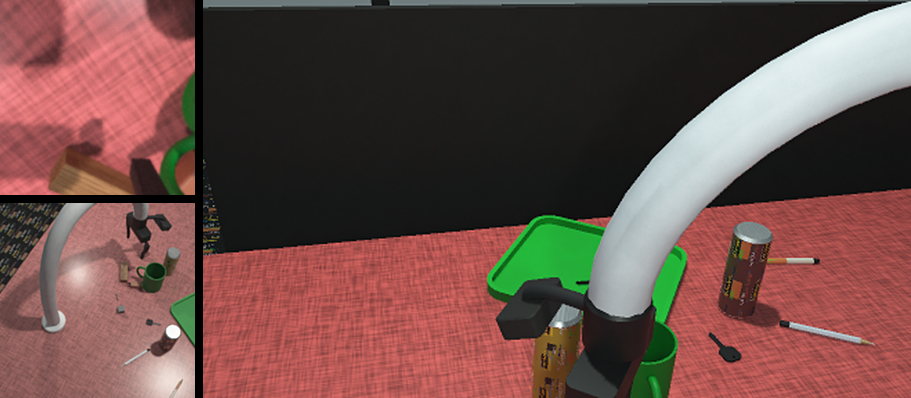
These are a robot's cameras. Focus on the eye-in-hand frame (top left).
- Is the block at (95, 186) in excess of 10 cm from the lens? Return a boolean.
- true
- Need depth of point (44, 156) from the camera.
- 22.7 cm
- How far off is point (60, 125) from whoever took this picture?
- 21.7 cm
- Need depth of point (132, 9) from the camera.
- 18.9 cm
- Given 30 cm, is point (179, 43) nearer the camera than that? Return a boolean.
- true
